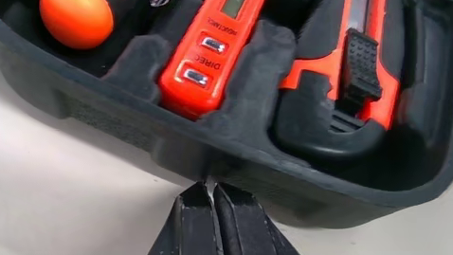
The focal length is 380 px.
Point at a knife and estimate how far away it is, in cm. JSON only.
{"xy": [361, 44], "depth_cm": 11.5}
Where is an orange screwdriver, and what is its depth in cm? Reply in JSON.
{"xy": [219, 33], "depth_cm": 10.7}
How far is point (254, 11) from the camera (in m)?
0.118
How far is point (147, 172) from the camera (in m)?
0.109
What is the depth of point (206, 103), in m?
0.099
